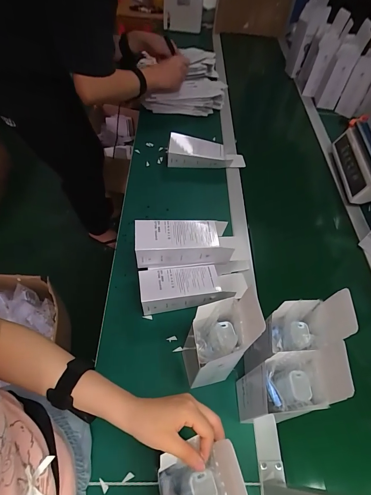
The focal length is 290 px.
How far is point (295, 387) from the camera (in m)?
0.420
